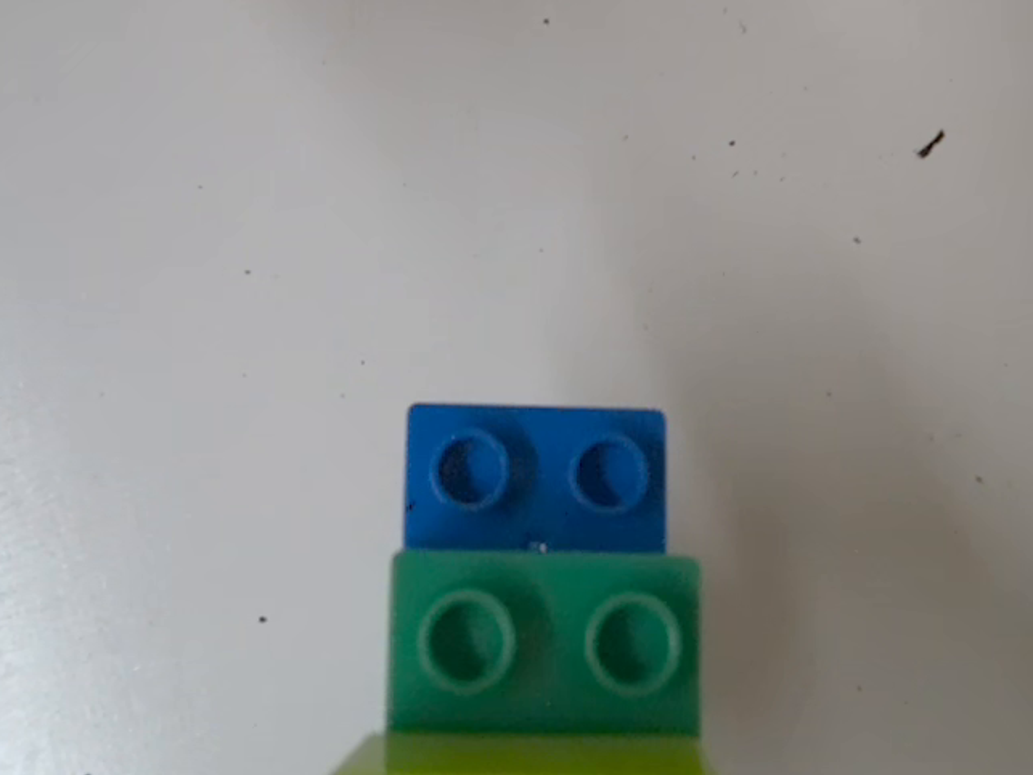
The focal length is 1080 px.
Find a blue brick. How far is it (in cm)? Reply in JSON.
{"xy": [518, 479], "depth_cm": 11.8}
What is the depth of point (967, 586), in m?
0.23
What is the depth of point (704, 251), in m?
0.23
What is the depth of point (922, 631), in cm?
22.8
